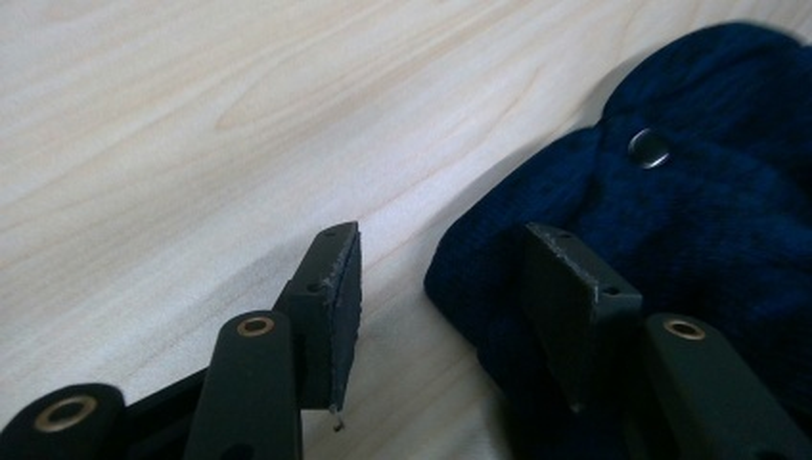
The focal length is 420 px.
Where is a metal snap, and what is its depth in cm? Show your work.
Location: (648, 148)
Edge pixels: (633, 136), (662, 164)
Apparent size = √((662 - 633)² + (164 - 136)²) = 40 px
Actual size ≈ 1.2 cm
Distance = focal length × actual size / apparent size = 420 × 1.2 / 40 = 12.6 cm
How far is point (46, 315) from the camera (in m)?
0.11
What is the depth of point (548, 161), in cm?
11.2
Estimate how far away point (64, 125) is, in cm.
12.7
